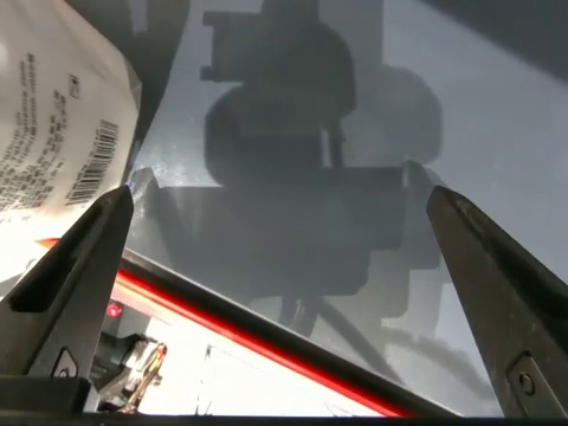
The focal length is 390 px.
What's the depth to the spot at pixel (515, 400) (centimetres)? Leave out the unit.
8.7
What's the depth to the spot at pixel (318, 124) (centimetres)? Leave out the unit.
14.6
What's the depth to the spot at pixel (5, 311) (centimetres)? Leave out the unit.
7.1
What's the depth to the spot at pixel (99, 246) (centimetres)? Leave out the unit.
9.5
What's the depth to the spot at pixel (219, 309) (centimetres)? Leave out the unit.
15.7
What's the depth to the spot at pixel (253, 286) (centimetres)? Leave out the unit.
15.4
